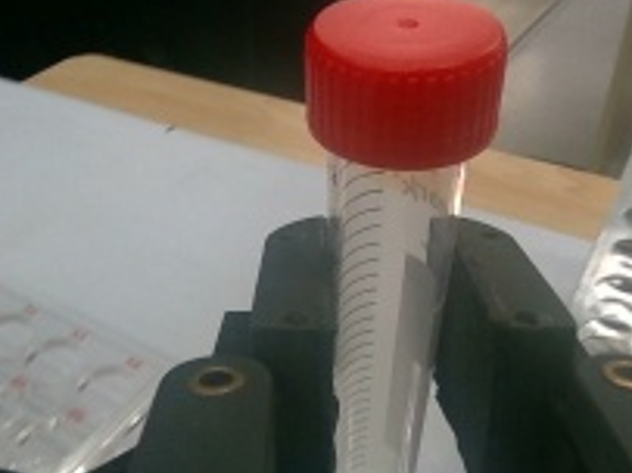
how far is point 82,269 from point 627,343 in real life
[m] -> 0.270 metres
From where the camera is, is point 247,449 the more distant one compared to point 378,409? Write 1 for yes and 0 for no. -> 0
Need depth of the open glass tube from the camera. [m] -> The camera can't see the open glass tube from here.
